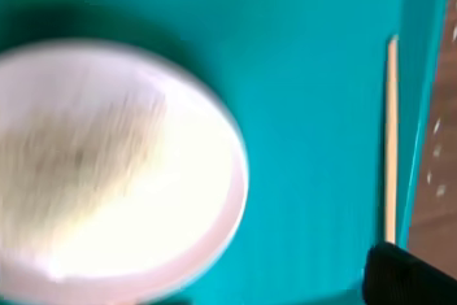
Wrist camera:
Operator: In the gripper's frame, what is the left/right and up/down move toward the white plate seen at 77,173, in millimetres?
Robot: 62 to the left and 72 down
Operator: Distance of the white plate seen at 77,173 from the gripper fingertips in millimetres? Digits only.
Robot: 167
